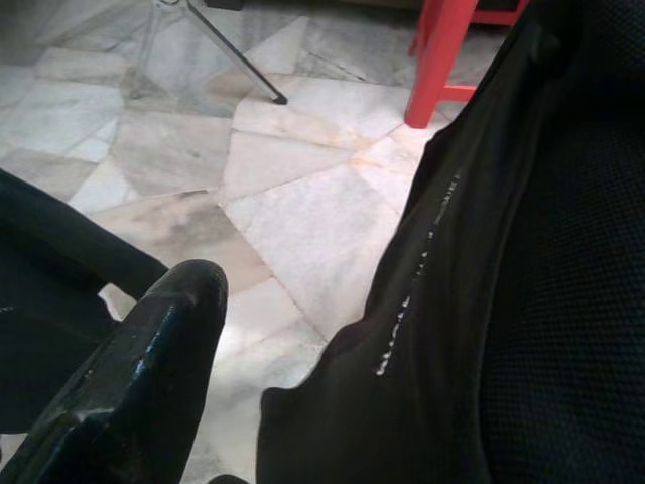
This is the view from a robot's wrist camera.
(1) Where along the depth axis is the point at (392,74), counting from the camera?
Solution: 124 cm
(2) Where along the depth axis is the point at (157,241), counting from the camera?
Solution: 99 cm
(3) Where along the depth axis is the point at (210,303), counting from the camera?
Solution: 8 cm
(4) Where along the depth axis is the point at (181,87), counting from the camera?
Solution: 123 cm
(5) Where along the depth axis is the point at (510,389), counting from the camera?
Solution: 8 cm
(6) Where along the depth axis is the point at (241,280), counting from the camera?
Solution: 93 cm
